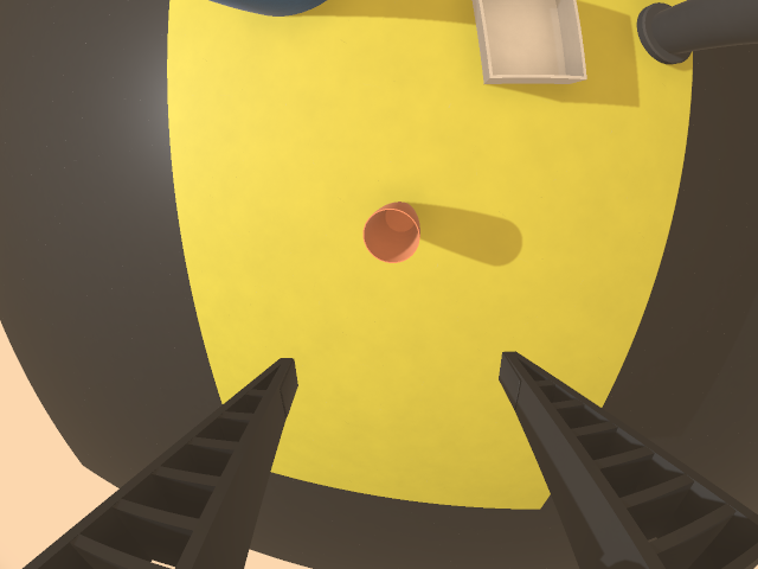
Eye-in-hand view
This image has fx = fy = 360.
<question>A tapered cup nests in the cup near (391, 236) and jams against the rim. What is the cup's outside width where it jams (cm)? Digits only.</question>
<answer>6.4</answer>
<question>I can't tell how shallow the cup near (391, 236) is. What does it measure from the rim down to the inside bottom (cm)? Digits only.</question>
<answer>8.5</answer>
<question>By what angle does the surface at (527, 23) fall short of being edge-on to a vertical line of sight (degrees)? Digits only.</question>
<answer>90</answer>
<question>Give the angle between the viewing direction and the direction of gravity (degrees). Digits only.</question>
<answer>28</answer>
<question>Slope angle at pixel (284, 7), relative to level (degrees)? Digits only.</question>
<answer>85</answer>
